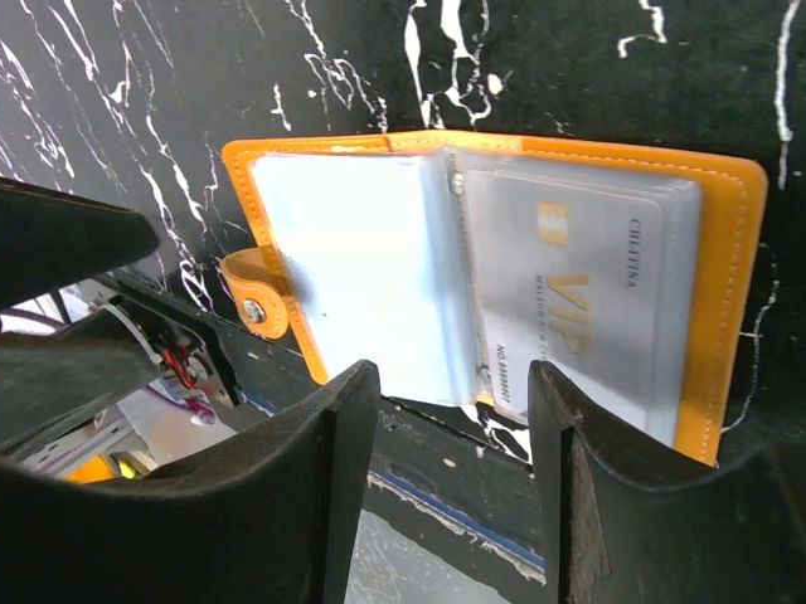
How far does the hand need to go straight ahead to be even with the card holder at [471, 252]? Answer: Approximately 0.032 metres.
